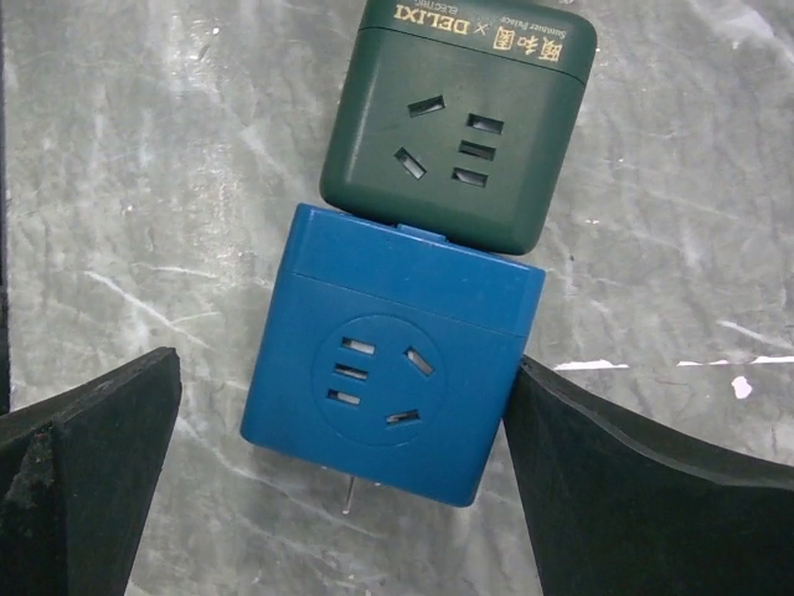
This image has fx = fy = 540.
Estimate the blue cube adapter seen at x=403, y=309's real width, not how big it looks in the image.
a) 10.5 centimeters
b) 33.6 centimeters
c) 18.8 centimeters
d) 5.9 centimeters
d
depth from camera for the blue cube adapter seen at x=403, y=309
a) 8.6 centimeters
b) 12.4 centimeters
b
